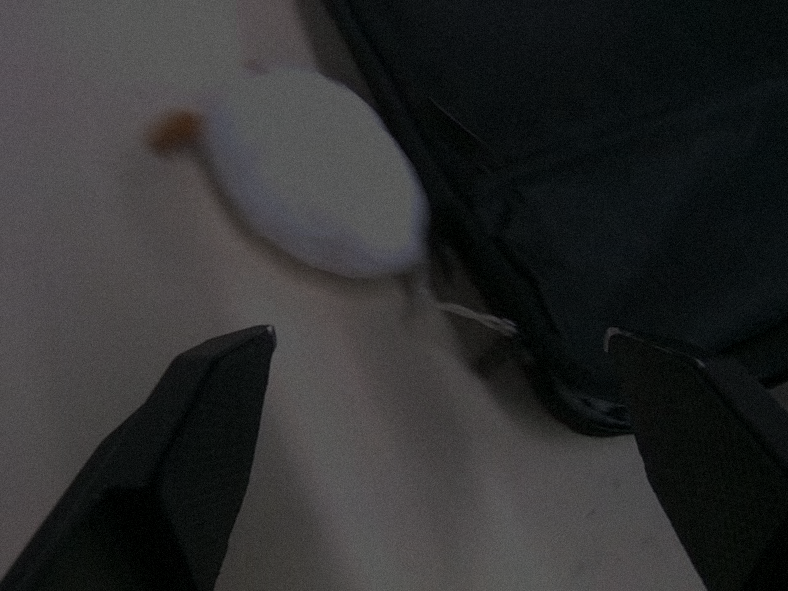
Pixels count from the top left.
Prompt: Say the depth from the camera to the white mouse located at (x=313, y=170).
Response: 6.5 inches

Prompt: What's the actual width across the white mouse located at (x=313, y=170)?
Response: 2.3 inches

